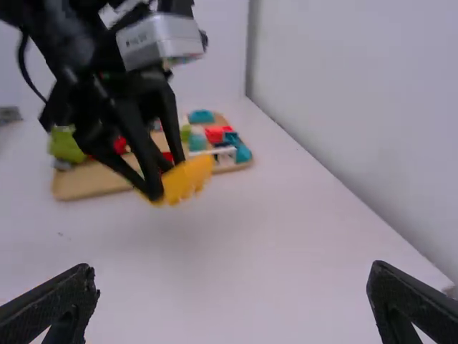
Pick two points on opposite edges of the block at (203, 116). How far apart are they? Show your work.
Actual size ≈ 6.1 cm
Endpoints: (189, 116), (213, 116)
Apparent size = 213 − 189 = 24 px
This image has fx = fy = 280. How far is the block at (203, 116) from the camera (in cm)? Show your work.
Distance = focal length × actual size / apparent size = 280 × 6.1 / 24 = 71.2 cm
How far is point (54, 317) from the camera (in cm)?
7.5
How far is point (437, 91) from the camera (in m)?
0.360
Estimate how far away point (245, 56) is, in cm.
82.1
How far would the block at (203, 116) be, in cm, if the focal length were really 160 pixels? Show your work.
Distance = focal length × actual size / apparent size = 160 × 6.1 / 24 = 40.7 cm
